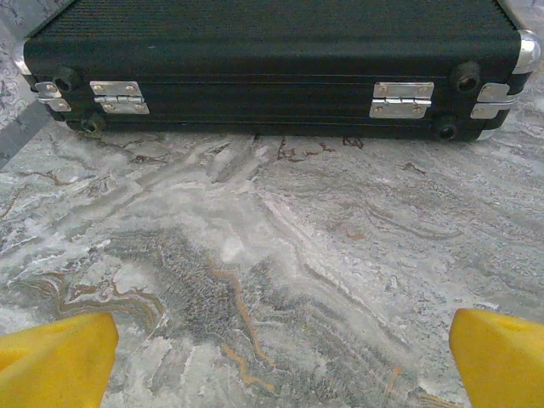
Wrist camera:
Operator: Give me the range from the camera to pixel (349, 229). (Unit: inches) No need to be exact.
Robot: Approximately 7 inches.
Operator: Find the depth of pixel (467, 218). (Unit: inches) No need to be exact.
Robot: Maybe 7 inches.
Operator: I'm checking: pixel (529, 250) further than 3 inches from the camera? Write 1 for yes and 0 for no.
Robot: 1
Operator: Which object lies further away from the lens, pixel (253, 283) or pixel (317, 141)?
Robot: I think pixel (317, 141).
Operator: Tell me how far it is between pixel (308, 35) and pixel (66, 45). (Unit: inches) No need to be exact.
Robot: Estimated: 6 inches.
Operator: what depth is pixel (308, 35) at
(Unit: inches) No need to be exact.
Robot: Around 7 inches.
Operator: Distance from camera to pixel (66, 45): does it exceed 10 inches? Write 1 for yes and 0 for no.
Robot: 0
